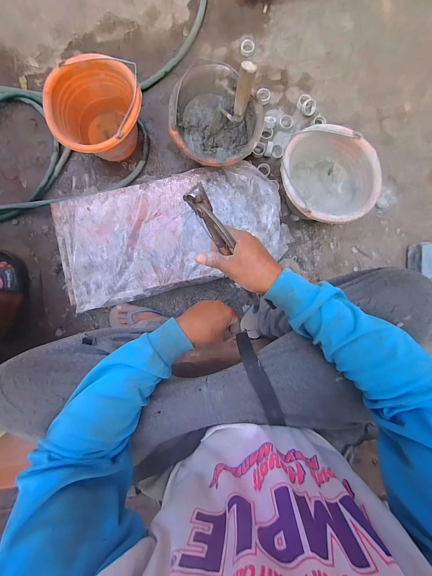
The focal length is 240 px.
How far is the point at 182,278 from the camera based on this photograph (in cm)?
72.2

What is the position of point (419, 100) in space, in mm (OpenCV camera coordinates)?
(665, -612, 796)

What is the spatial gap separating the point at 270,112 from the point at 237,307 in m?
0.64

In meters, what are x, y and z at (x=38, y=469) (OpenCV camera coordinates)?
(-0.206, 0.211, 0.283)

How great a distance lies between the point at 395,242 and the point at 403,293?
0.59 metres

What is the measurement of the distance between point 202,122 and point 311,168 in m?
0.35

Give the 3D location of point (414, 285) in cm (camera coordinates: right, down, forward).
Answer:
(26.9, -0.3, 33.0)

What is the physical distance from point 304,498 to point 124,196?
773mm

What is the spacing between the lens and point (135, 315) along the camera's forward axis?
0.74 m

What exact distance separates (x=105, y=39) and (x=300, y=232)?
2.928ft

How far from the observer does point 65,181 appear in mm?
792

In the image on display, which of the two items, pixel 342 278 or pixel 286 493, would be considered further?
pixel 342 278

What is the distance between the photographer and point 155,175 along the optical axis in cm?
79.5

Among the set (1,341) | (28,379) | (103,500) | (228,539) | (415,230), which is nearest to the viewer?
(228,539)

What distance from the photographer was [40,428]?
0.34 m

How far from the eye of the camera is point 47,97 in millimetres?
631

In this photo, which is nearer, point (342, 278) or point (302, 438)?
point (302, 438)

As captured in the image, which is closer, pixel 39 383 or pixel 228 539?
pixel 228 539

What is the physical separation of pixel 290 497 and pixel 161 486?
27.7 centimetres

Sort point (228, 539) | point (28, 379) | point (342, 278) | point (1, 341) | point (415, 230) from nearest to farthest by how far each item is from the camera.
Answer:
1. point (228, 539)
2. point (28, 379)
3. point (342, 278)
4. point (1, 341)
5. point (415, 230)

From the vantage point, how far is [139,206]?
2.366 feet

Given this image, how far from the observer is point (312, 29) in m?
0.79

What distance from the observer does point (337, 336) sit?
1.012 ft
